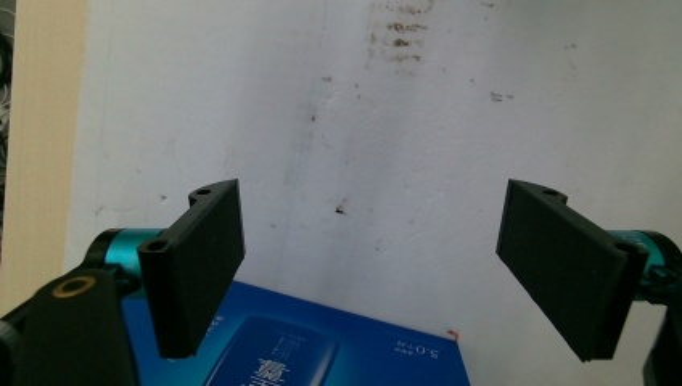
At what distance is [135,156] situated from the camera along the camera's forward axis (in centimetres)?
30.0

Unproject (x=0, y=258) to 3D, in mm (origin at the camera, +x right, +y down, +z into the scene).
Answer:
(-341, 65, 348)

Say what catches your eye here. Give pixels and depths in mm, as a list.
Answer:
- blue box [322, 354]: 228 mm

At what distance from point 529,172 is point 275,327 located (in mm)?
217

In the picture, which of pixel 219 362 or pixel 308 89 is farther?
pixel 308 89

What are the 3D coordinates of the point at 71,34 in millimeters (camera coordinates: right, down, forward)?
(-243, -143, 312)

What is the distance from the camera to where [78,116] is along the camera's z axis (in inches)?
12.02

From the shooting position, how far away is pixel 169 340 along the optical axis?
2.81 inches

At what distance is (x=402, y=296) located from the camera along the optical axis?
0.28m

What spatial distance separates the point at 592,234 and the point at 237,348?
20.4 cm

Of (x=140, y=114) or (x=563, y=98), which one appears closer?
(x=563, y=98)

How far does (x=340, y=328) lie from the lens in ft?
0.86

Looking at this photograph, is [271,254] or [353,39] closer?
[353,39]

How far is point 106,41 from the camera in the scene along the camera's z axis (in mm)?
290

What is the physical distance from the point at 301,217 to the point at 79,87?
227 millimetres

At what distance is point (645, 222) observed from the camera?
9.91 inches

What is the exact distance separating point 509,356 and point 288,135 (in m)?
0.25

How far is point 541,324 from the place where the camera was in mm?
270
